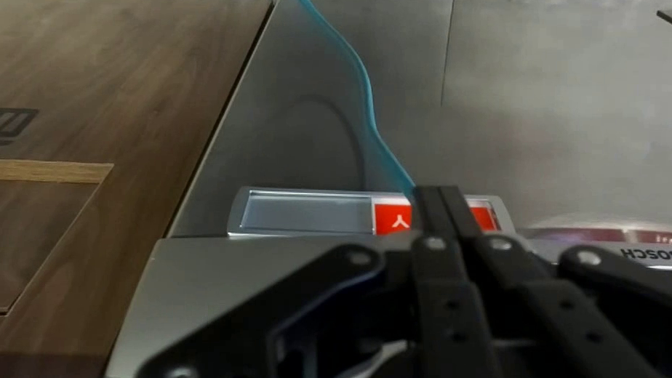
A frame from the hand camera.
[INFO] measured depth of the dishwasher located at (x=524, y=128) (inches): 18.7
[INFO] viewer distance to the spot at (x=569, y=144) (inches): 17.9
[INFO] distance from camera to the spot at (x=52, y=145) (inches): 17.4
[INFO] Distance (the dishwasher located at (x=524, y=128), the spot at (x=545, y=245)) (inches): 7.6
[INFO] more distant of the spot at (x=156, y=62) / the spot at (x=25, y=135): spot at (x=156, y=62)
[INFO] the spot at (x=545, y=245) depth from viewpoint (inches): 12.2
[INFO] straight-line distance the spot at (x=569, y=144) to the spot at (x=107, y=322) (inches): 14.9
